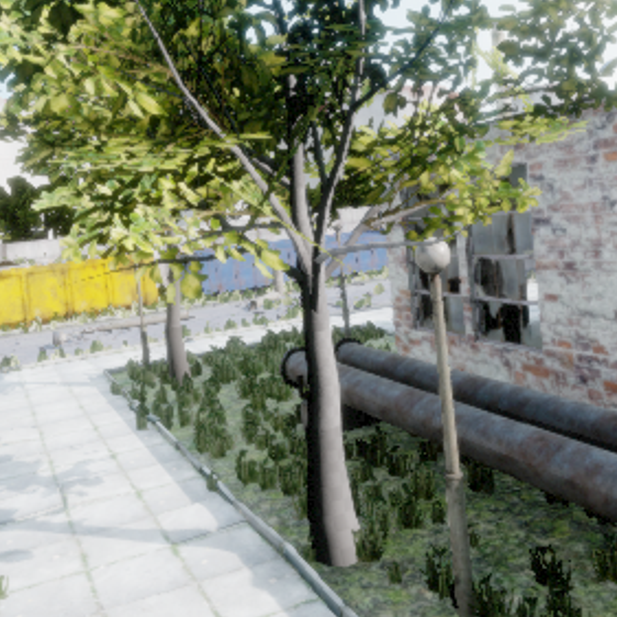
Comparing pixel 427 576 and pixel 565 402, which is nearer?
pixel 427 576

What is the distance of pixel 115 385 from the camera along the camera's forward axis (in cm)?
1651

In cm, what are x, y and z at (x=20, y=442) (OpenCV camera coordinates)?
(-553, 251, 1351)

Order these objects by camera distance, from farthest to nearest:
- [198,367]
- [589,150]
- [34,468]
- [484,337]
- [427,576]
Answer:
[198,367], [484,337], [34,468], [589,150], [427,576]

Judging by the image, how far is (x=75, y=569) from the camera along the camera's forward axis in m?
8.33

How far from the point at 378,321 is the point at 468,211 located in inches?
636

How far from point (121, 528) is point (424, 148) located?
6.42 m

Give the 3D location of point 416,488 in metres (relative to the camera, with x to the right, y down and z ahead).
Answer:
(1.35, 2.25, 9.37)

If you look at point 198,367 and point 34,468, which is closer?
point 34,468

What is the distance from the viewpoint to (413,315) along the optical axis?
15.1m

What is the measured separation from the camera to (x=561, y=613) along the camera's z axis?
677 cm

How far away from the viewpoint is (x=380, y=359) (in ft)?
39.7

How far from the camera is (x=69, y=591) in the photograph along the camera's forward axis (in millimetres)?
7858

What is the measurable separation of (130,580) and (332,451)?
2651 mm

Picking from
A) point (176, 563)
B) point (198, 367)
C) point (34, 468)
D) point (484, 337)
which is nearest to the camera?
point (176, 563)

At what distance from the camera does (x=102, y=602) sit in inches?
298

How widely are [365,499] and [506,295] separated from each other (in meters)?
8.64

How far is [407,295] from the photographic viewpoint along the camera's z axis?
49.6 feet

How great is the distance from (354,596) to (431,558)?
858 millimetres

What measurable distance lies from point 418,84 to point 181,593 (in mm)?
5951

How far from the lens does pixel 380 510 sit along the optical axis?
27.9 ft

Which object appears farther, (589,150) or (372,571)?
(589,150)

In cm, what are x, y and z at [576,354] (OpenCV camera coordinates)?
(410, 65, 1116)
